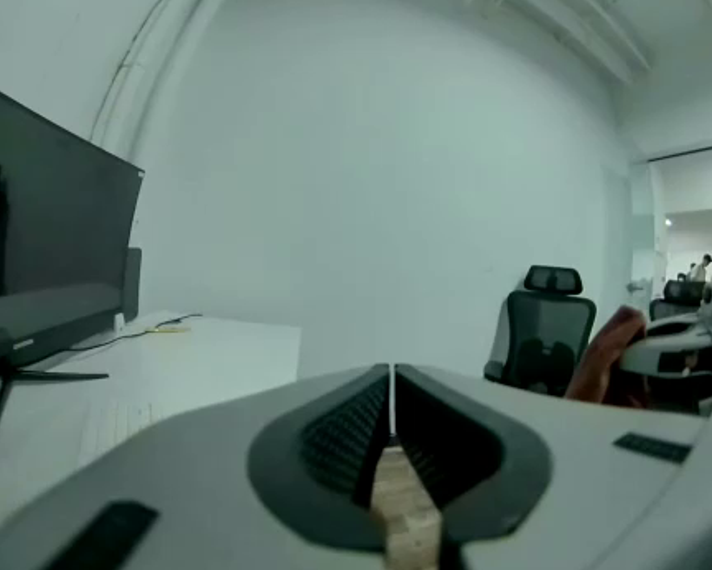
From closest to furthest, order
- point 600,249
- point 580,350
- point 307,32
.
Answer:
1. point 307,32
2. point 580,350
3. point 600,249

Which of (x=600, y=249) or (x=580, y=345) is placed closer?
(x=580, y=345)

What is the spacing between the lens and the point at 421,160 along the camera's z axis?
3.583 feet

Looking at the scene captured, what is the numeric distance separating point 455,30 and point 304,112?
4.066 feet

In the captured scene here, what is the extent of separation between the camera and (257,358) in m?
0.746

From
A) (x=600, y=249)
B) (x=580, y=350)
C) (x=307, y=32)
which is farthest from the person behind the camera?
(x=600, y=249)

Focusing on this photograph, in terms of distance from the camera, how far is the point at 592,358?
15.7 centimetres

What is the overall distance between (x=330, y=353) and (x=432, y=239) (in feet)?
2.351

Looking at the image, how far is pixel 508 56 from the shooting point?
1.127 m

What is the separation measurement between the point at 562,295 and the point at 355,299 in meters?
1.184

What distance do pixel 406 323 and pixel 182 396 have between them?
0.930 meters

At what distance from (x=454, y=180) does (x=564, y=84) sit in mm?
1772

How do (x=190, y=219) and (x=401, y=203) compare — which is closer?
(x=190, y=219)

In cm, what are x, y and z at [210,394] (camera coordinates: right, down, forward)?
(-33.4, 25.5, 53.3)

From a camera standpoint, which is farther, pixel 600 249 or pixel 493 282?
pixel 600 249

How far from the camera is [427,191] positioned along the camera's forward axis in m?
1.121

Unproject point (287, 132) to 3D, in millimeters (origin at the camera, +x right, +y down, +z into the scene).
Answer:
(-311, -636, 935)

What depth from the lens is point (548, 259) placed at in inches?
54.32

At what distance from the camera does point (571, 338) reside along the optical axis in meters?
1.062

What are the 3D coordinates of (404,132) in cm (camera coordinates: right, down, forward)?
(22.3, -74.2, 105.1)

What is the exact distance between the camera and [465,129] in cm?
112.5

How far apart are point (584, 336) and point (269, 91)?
1.983 meters

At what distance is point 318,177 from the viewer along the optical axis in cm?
99.5
